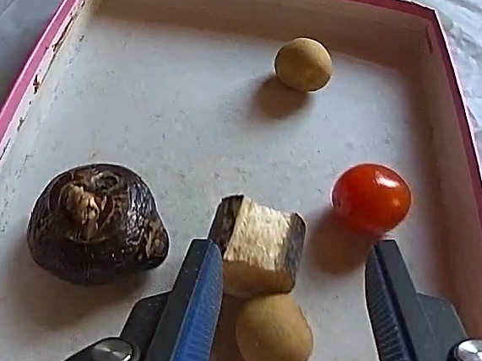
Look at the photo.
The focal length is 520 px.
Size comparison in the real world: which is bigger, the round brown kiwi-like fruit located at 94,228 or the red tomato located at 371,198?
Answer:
the round brown kiwi-like fruit
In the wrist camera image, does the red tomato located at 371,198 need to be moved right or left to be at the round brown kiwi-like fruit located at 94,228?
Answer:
left
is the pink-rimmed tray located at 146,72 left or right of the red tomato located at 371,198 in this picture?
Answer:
left
